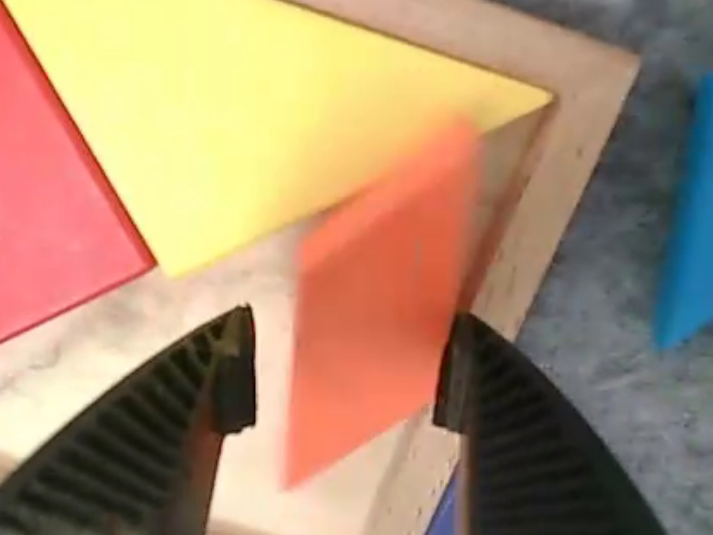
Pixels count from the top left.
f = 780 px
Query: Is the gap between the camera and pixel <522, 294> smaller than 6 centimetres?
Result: Nope
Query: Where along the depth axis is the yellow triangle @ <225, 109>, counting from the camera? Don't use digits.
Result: Twelve centimetres
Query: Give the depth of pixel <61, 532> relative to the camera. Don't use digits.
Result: Eight centimetres
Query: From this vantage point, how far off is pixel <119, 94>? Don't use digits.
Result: Twelve centimetres
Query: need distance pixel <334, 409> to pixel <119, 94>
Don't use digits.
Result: Six centimetres
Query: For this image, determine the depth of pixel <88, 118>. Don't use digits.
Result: Twelve centimetres
